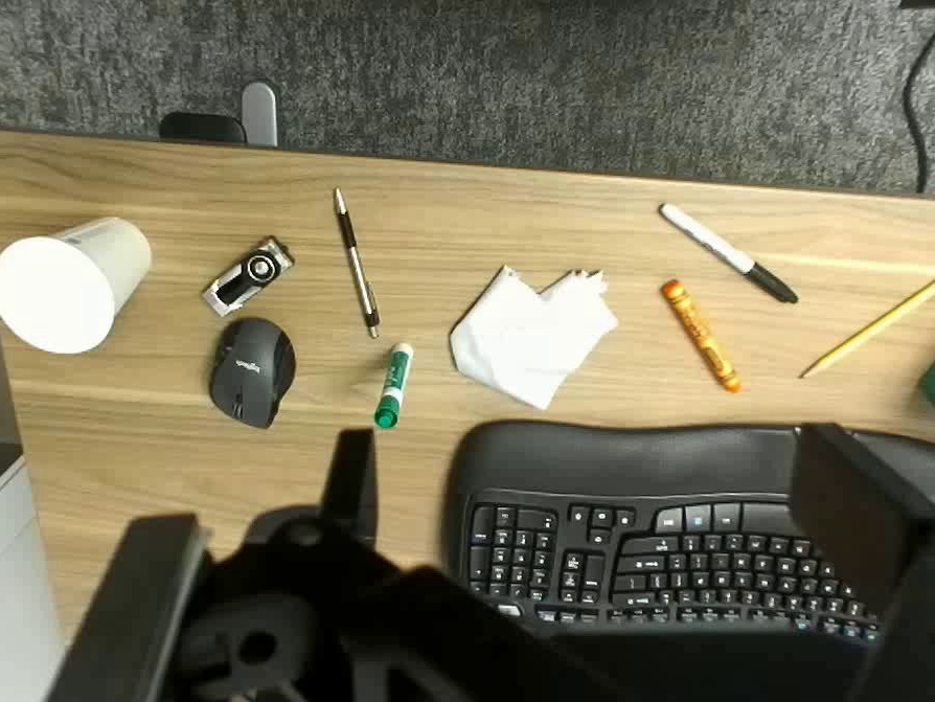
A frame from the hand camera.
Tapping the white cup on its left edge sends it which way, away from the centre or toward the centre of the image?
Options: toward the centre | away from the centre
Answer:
toward the centre
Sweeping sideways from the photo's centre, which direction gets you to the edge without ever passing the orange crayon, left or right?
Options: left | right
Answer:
left
